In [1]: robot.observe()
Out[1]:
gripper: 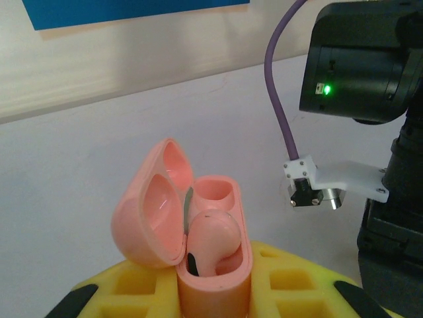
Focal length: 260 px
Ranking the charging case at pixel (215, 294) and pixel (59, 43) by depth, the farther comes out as pixel (59, 43).
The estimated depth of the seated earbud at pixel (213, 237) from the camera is 2.7 inches.
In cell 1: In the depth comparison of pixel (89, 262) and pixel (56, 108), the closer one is pixel (89, 262).
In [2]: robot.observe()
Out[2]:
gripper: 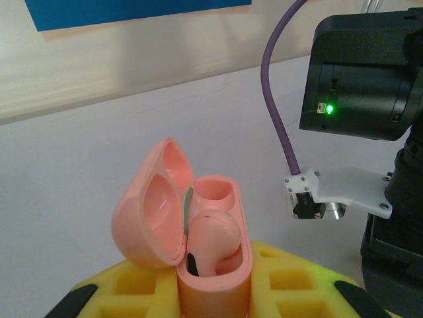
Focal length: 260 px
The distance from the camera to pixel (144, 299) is 2.3 inches.
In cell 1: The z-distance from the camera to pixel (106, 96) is 20.7 inches.
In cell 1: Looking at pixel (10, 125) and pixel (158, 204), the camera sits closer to pixel (158, 204).
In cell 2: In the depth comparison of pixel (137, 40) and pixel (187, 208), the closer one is pixel (187, 208).
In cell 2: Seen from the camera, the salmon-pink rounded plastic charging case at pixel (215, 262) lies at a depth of 2.8 inches.
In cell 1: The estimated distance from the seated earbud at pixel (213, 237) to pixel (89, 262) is 9.5 inches.
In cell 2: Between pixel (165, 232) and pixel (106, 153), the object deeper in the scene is pixel (106, 153).
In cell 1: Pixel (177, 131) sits 16.7 inches from the camera.
